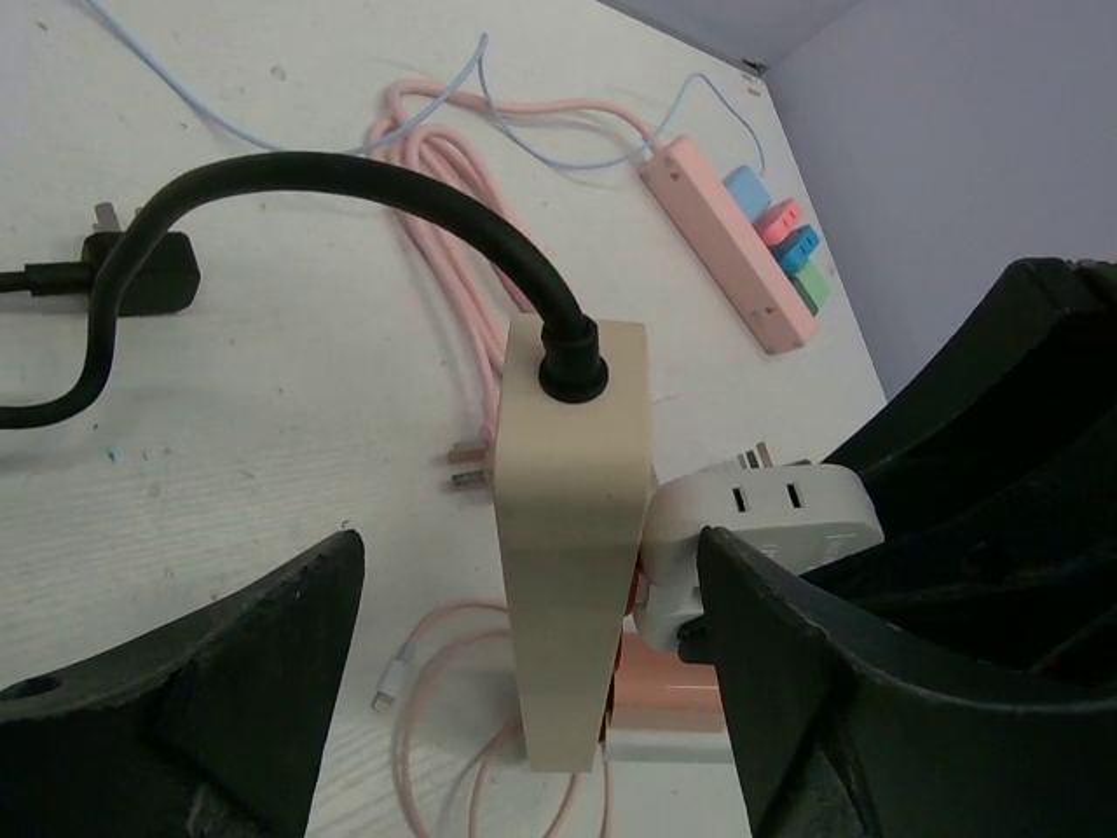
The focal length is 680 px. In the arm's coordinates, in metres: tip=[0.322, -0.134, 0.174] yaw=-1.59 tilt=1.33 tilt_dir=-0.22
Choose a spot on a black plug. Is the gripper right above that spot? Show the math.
Black plug: pixel (164, 287)
Going straight down, the gripper lands at: (532, 537)
Offset right in the picture ≈ -0.069 m
Offset up in the picture ≈ 0.112 m
Picture right, in the arm's axes = (cos(yaw), sin(yaw)) = (cos(-1.59), sin(-1.59)) = (-0.019, -1.000)
Picture up, in the arm's axes = (-sin(yaw), cos(yaw)) = (1.000, -0.019)
Move = offset right * picture right + offset up * picture up = -0.069 * (-0.019, -1.000) + 0.112 * (1.000, -0.019) = (0.113, 0.067) m
New position = tip + move = (0.322, -0.134) + (0.113, 0.067) = (0.435, -0.067) m
Length of the move = sqrt(0.113^2 + 0.067^2) = 0.131 m
Lined up (within 0.02 m)? 0.131 >= 0.02, so no
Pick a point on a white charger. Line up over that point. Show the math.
White charger: pixel (808, 515)
Going straight down, the gripper lands at: (532, 537)
Offset right in the picture ≈ 0.048 m
Offset up in the picture ≈ 0.005 m
Picture right, in the arm's axes = (cos(yaw), sin(yaw)) = (cos(-1.59), sin(-1.59)) = (-0.019, -1.000)
Picture up, in the arm's axes = (-sin(yaw), cos(yaw)) = (1.000, -0.019)
Move = offset right * picture right + offset up * picture up = 0.048 * (-0.019, -1.000) + 0.005 * (1.000, -0.019) = (0.004, -0.048) m
New position = tip + move = (0.322, -0.134) + (0.004, -0.048) = (0.326, -0.182) m
Length of the move = sqrt(0.004^2 + (-0.048)^2) = 0.048 m
Lined up before moving (within 0.02 m)? 0.048 >= 0.02, so no
